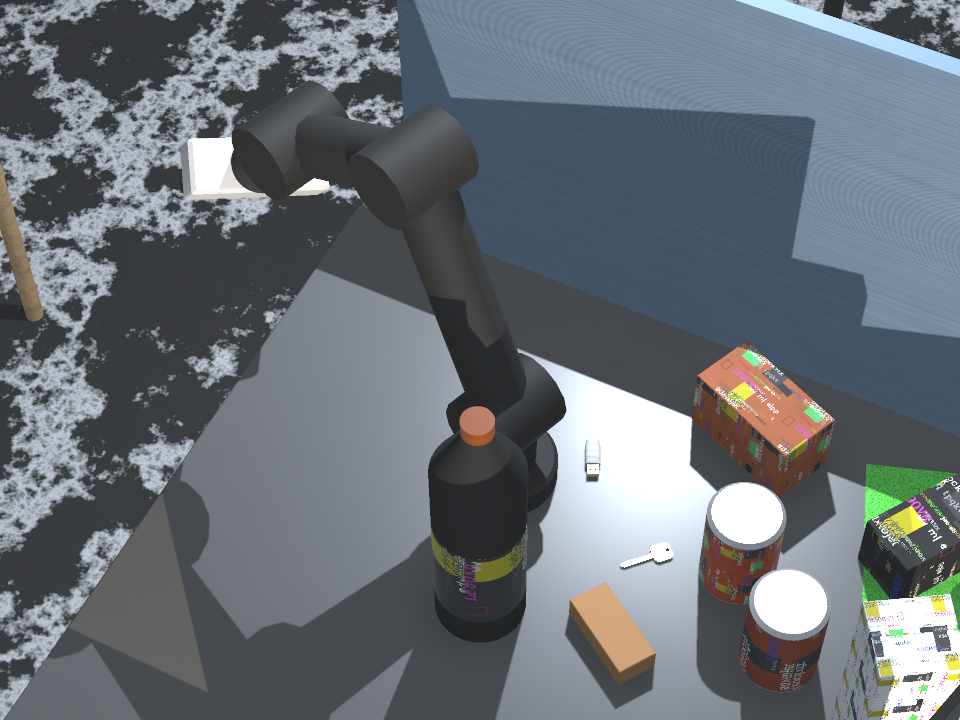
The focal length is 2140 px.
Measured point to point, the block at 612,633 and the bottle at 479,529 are 22 cm apart.
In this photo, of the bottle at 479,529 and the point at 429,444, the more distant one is the point at 429,444.
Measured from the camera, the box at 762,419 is 209 cm away.
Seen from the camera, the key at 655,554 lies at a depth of 209 cm.
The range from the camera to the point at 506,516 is 187 cm.
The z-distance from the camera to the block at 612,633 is 201 cm.
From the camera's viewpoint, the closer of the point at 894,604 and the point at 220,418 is the point at 894,604.
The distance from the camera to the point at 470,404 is 202 cm.
